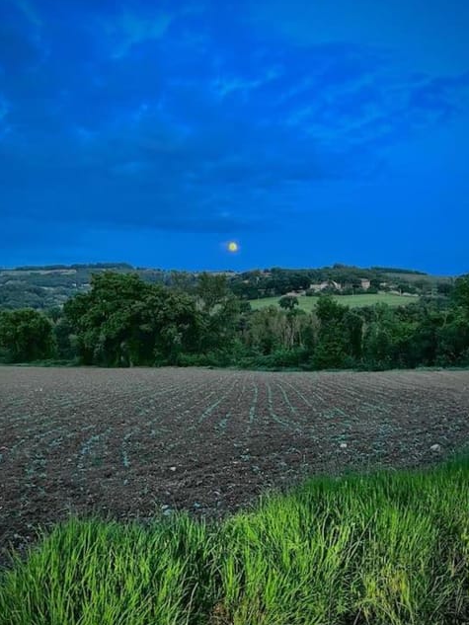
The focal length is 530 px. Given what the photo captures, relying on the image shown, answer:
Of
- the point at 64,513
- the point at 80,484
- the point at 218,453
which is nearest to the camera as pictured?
the point at 64,513

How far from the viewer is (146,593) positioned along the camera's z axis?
231 cm

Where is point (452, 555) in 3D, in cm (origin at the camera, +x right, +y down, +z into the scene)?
(130, 145, 314)

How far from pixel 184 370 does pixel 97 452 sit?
3669 centimetres

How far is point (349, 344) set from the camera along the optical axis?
53.6m

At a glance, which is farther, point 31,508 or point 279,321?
point 279,321

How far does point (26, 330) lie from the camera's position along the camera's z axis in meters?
62.1

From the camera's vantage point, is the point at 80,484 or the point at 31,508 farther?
the point at 80,484

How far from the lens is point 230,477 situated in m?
7.11

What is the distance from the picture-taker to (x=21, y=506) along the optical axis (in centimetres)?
589

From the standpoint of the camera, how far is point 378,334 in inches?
2005

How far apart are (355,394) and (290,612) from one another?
19185 millimetres

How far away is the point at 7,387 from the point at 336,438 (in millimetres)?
21302

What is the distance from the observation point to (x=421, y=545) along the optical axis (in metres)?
2.96

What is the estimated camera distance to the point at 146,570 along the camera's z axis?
7.88 ft

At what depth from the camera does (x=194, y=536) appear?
2991 mm

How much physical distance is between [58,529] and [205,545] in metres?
0.82

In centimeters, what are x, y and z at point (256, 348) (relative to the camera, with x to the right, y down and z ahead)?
(249, 409, 6032)

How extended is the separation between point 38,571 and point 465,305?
164 feet

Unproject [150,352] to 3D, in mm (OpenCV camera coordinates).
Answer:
(-8767, 4241, 54869)

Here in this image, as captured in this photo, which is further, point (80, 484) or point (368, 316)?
point (368, 316)

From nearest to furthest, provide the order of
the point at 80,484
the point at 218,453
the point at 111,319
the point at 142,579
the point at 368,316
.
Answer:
the point at 142,579 → the point at 80,484 → the point at 218,453 → the point at 111,319 → the point at 368,316

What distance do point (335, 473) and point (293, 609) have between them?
403 centimetres
